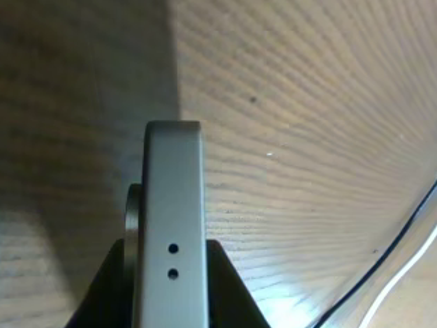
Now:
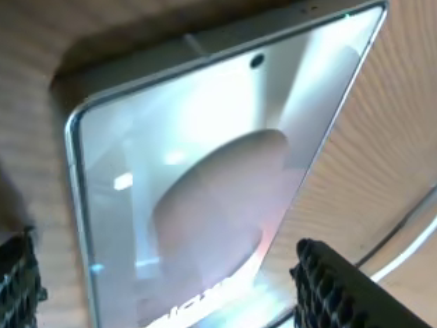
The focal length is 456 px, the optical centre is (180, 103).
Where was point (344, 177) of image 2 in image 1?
[333, 197]
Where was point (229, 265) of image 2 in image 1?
hidden
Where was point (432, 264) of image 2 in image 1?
out of view
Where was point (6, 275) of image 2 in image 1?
on the gripper
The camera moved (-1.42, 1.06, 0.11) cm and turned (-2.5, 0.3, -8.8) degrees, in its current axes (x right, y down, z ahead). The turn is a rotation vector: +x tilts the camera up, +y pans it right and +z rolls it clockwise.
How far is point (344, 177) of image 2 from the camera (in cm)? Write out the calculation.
Same point in image 1: (333, 197)
Lens distortion: small
Corrected for the turn = (333, 197) rotated by (2.5, -0.3, 8.8) degrees = (315, 198)
Parallax in x = 315 - 344 = -29 px
Pixels from centre = 315 - 180 = 135 px
Depth = (focal length · move right - pixels from centre · move ahead) / parallax = (456 · (-1.42) - 135 · 0.11) / (-29) = (-647.52 - 14.85) / (-29) = -662.37 / (-29) = 22.8 cm
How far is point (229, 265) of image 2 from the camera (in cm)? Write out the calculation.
Same point in image 1: hidden, so can't triangulate
Depth by eye ≈ 17.1 cm
